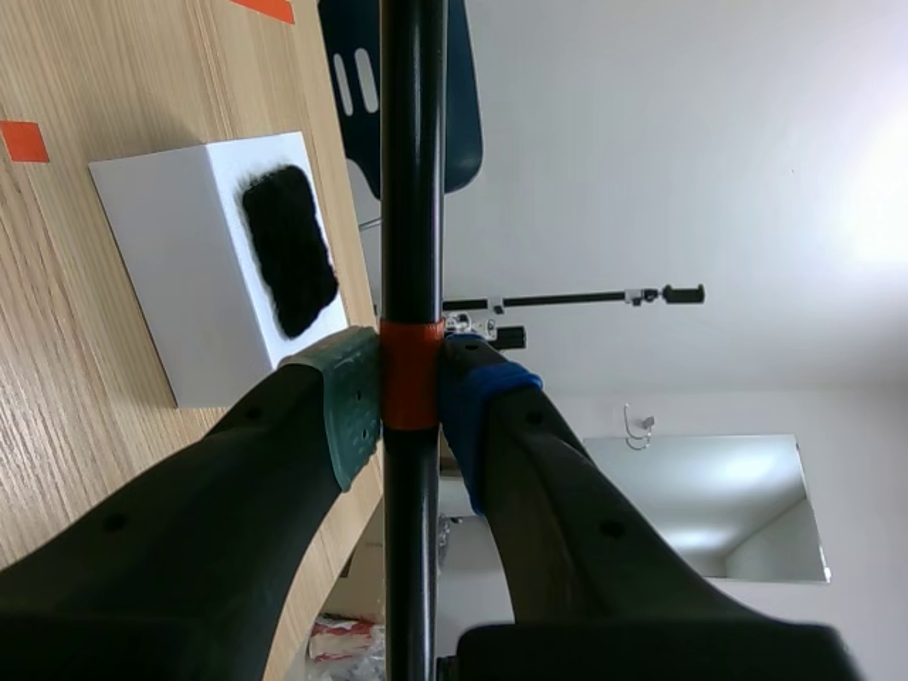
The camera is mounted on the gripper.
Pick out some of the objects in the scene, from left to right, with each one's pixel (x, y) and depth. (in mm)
white box: [176, 217]; 299 mm
clear plastic bag: [338, 650]; 1885 mm
black plastic chair: [349, 27]; 934 mm
cardboard box: [358, 593]; 1971 mm
black tripod: [512, 336]; 1934 mm
rectangular mirror: [732, 507]; 2384 mm

